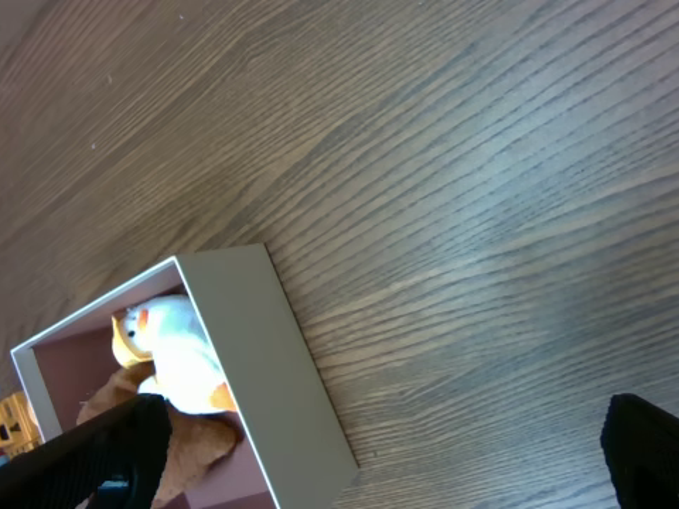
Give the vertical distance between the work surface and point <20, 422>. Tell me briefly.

Its height is 4.7 cm.

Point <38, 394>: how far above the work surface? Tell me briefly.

Its height is 8.6 cm.

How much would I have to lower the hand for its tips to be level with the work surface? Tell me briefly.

The tips are 21.7 cm up.

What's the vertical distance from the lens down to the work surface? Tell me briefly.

The camera is at 30.1 cm.

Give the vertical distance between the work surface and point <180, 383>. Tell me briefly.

Its height is 6.9 cm.

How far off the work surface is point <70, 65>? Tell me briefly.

Its height is 0.0 cm.

